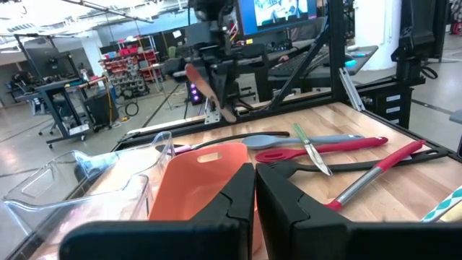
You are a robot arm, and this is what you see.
The tray seen at (x=201, y=183) remains still. In the picture, must the utensil seen at (x=210, y=91) travel down or up to get to it?
down
Hey, the gripper's getting a bit close to the utensil seen at (x=210, y=91) — which way should it scoot sideways to back off?
right
would the gripper's fingertips end up beyond the tray seen at (x=201, y=183) after going 20 cm forward? (yes/no)
No.
which direction does the tray seen at (x=201, y=183) need to go to line up with the gripper, right or left as seen in the picture?
right
